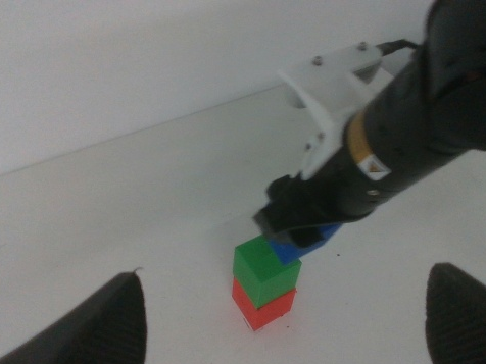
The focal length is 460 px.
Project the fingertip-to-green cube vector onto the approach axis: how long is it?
279 millimeters more.

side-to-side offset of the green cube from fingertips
8 millimeters left or so.

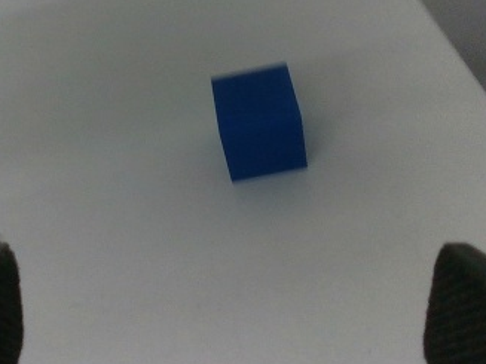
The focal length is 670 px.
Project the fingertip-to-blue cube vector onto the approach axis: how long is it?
284 millimeters more.

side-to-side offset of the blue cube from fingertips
34 millimeters right or so.

